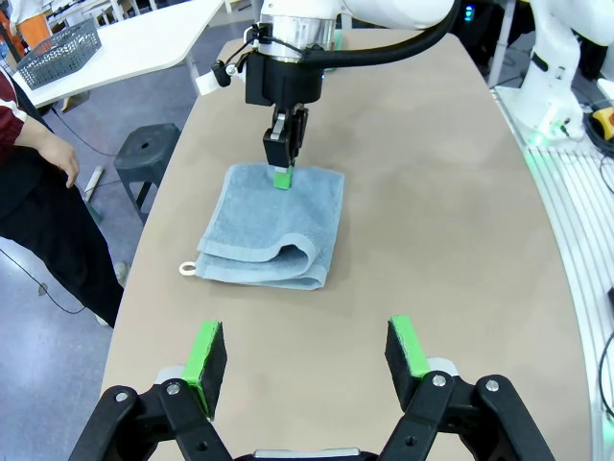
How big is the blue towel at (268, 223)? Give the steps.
Physical span ≈ 16.9 cm
Edges: (212, 218), (337, 231)
Apparent span = √((337 - 212)² + (231 - 218)²) = 126 px
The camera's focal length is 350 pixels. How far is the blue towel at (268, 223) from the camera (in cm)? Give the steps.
Distance = focal length × physical span / apparent span = 350 × 16.9 / 126 = 46.9 cm
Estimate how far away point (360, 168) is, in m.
0.50
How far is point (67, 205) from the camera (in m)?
0.80
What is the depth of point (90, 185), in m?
1.85
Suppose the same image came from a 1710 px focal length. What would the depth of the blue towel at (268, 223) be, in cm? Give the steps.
Distance = focal length × physical span / apparent span = 1710 × 16.9 / 126 = 229.4 cm
